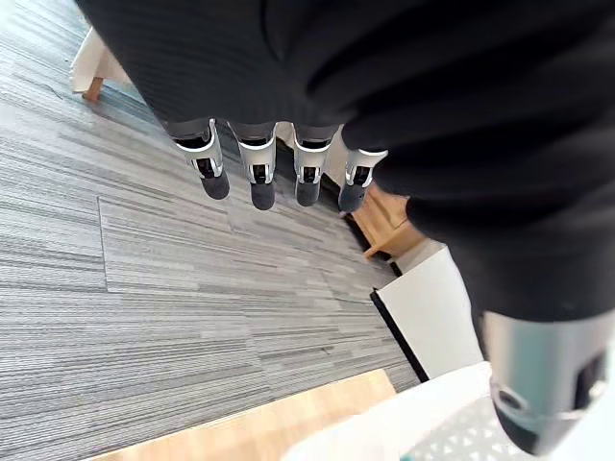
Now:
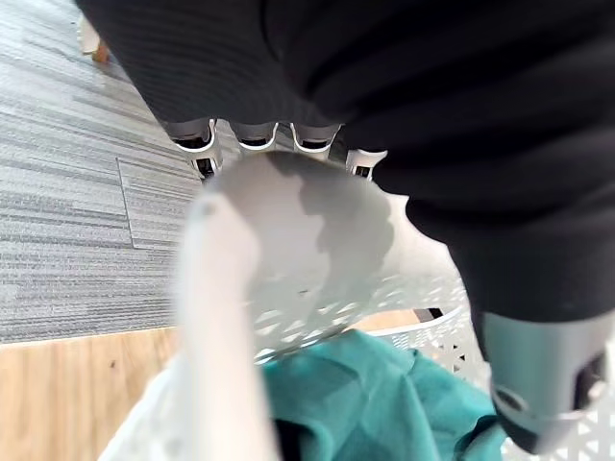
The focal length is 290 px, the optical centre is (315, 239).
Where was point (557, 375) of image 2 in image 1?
on the gripper
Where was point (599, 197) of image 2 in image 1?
on the gripper
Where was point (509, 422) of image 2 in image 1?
on the gripper
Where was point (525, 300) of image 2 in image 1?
on the gripper
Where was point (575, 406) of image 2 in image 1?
on the gripper
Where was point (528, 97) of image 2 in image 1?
on the gripper
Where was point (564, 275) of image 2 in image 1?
on the gripper
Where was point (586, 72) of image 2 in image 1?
on the gripper
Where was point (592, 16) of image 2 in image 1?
on the gripper
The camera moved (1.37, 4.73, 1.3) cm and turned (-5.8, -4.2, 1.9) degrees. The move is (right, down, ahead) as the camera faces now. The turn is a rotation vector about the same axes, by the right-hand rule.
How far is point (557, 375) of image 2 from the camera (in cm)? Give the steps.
Same point in image 1: it moves with the camera, so can't triangulate
Depth ≈ 5.7 cm
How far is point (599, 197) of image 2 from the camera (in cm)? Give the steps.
Same point in image 1: it moves with the camera, so can't triangulate
Depth ≈ 4.6 cm
